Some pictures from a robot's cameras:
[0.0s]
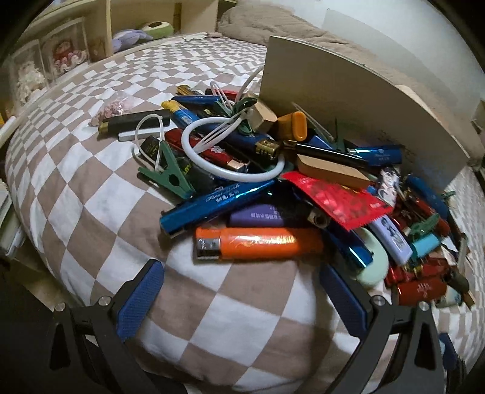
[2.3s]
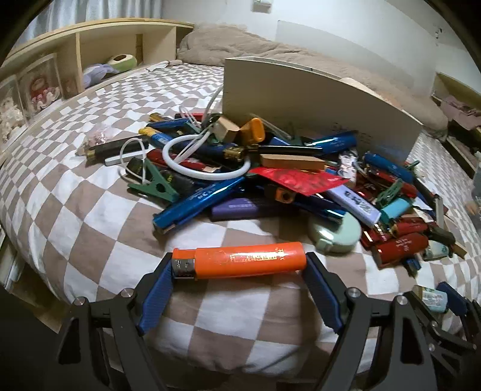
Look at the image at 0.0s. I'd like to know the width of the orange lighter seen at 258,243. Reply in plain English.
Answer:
The orange lighter seen at 258,243: about 0.020 m.
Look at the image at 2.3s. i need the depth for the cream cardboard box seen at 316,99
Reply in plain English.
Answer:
I'd say 0.188 m.
